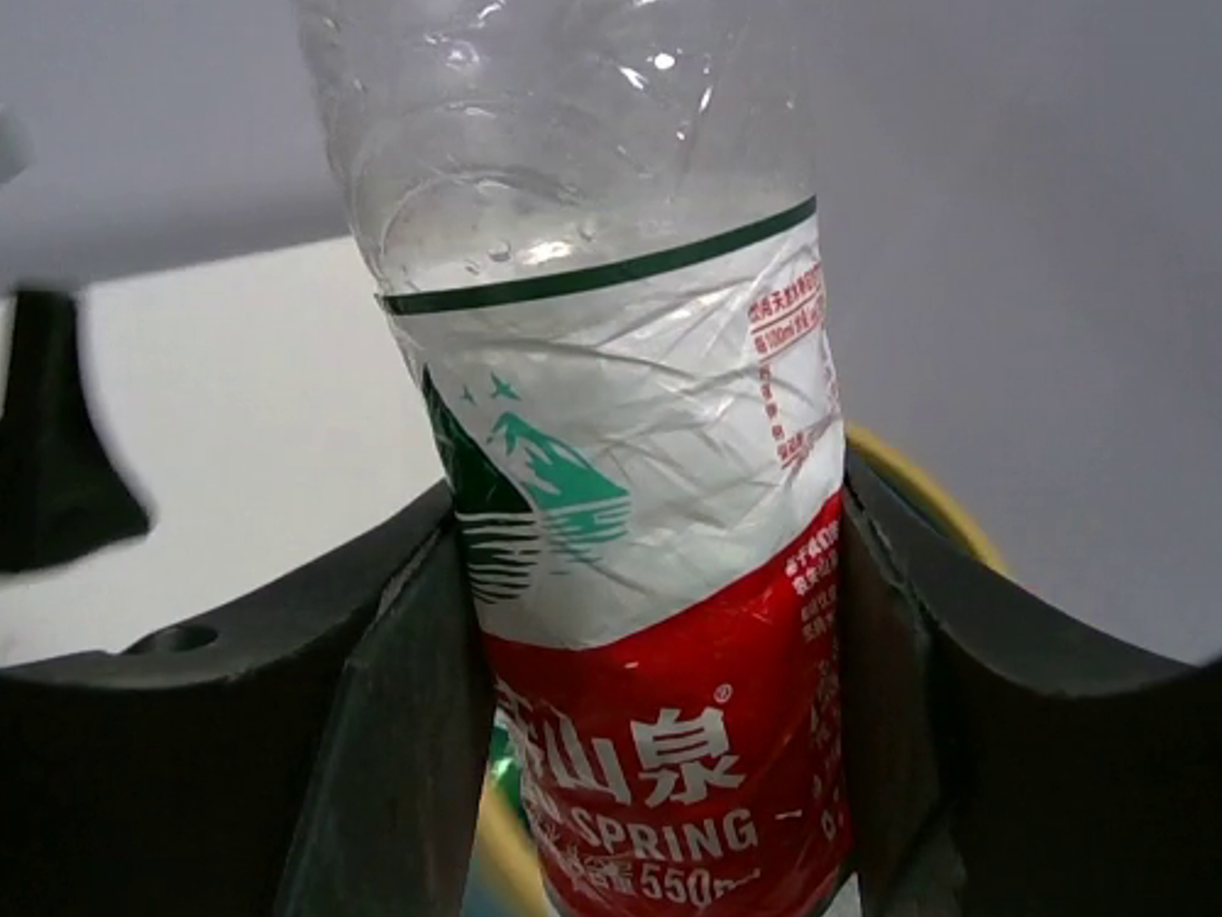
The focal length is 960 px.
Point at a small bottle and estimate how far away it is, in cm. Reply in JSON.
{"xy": [548, 42], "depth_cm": 9.8}
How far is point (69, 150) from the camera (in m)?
0.65
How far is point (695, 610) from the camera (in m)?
0.10
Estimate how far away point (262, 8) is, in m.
0.66
